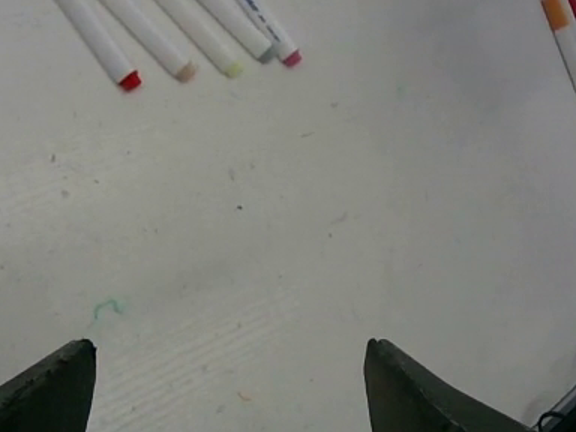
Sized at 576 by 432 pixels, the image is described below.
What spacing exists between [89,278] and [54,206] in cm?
4.0

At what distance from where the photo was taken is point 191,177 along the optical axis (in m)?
0.335

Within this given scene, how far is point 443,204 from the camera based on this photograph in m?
0.436

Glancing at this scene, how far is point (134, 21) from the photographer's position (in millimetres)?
324

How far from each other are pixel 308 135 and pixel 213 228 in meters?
0.093

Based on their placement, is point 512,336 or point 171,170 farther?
point 512,336

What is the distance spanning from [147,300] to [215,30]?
165mm

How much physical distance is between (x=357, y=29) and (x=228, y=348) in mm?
239

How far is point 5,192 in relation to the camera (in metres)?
0.281

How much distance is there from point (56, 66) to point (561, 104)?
0.431 meters

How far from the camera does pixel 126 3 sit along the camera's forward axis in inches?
12.66

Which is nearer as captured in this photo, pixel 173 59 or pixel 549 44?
pixel 173 59

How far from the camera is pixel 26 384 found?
0.104 meters

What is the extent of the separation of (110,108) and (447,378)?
0.290 m

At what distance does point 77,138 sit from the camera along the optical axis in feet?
0.997

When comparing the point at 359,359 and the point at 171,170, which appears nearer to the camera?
the point at 171,170

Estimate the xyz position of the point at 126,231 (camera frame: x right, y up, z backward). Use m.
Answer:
(-0.086, -0.009, -0.310)

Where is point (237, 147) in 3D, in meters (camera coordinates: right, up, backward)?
(-0.030, 0.041, -0.353)

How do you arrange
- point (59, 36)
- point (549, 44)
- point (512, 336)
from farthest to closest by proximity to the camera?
point (549, 44)
point (512, 336)
point (59, 36)

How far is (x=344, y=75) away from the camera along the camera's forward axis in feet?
1.329

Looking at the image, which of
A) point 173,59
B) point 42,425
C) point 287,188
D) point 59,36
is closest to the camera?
point 42,425

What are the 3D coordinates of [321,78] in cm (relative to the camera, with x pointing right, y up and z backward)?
(2.2, 9.1, -39.5)

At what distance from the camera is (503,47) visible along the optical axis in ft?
1.641
